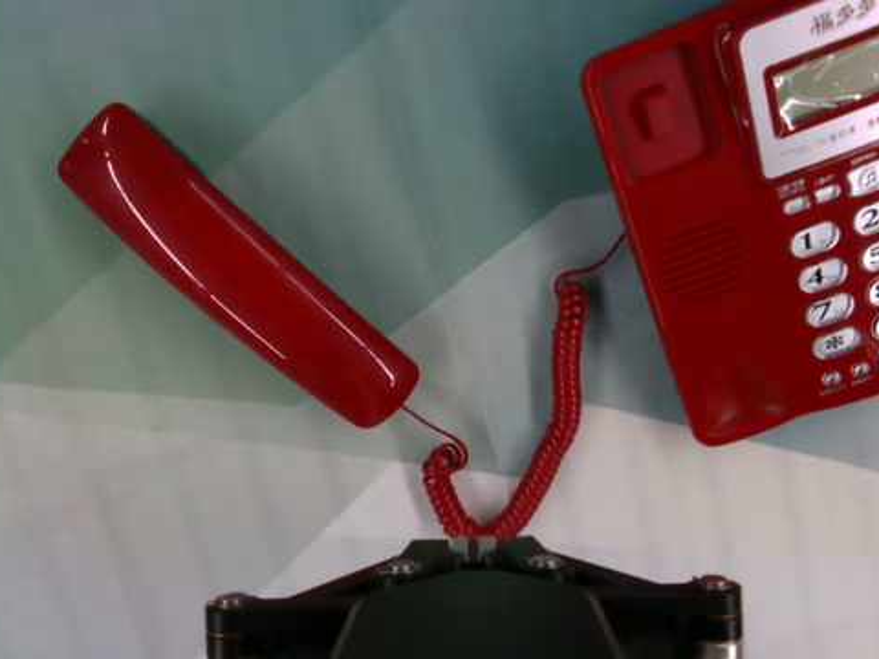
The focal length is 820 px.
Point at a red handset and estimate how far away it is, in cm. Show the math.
Position in the image: (145, 191)
Opposite edges: (80, 133), (393, 413)
Apparent size = sqrt((393 - 80)^2 + (413 - 133)^2) = 420 px
True size ≈ 19.5 cm
Distance from the camera = focal length * true size / apparent size = 820 * 19.5 / 420 = 38.1 cm
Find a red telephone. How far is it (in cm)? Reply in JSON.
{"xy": [779, 112], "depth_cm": 36.3}
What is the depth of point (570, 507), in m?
0.453
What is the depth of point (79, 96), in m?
0.404
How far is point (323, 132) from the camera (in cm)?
41.1
